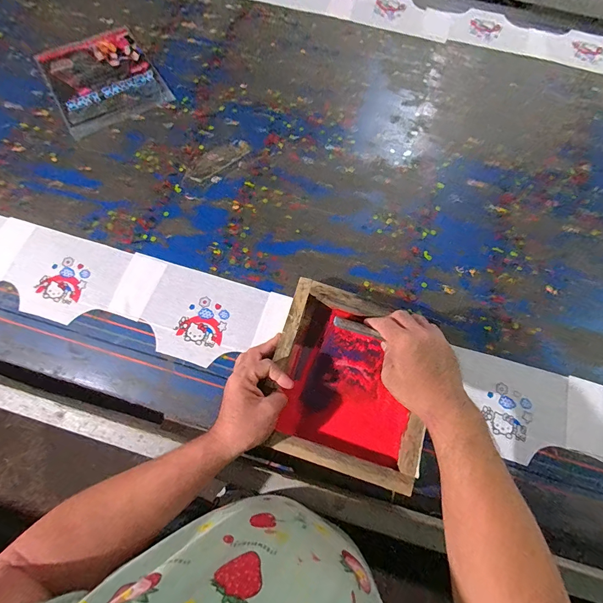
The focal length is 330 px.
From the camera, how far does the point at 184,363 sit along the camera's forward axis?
20.88 inches

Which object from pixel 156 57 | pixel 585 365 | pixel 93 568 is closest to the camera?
pixel 93 568

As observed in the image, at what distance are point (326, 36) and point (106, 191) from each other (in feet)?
2.091

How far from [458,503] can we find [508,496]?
4.7 cm

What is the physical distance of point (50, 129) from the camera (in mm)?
685

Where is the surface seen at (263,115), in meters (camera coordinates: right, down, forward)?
(-0.082, -0.399, 0.711)

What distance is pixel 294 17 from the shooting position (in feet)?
2.722

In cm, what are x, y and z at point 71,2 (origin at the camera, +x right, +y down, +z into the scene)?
(-57.4, -74.5, 82.9)

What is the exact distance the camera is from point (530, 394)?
0.525m

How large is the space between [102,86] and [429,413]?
899mm

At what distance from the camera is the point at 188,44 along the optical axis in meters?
0.768

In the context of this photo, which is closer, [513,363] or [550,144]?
[513,363]

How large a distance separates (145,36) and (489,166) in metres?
0.829

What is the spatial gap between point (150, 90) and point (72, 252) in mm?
404

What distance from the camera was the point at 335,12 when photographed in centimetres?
85.6

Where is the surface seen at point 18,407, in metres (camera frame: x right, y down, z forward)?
(-0.430, 0.161, 0.504)

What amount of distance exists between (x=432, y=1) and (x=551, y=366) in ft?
3.091

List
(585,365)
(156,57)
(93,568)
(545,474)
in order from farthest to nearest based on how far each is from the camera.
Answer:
(156,57) → (585,365) → (545,474) → (93,568)

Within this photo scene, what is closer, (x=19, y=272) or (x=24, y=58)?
(x=19, y=272)

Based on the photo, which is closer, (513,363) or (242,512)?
(242,512)

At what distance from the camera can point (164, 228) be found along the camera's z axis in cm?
61.5

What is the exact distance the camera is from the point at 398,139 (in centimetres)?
70.2

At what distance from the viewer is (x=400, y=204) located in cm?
64.1
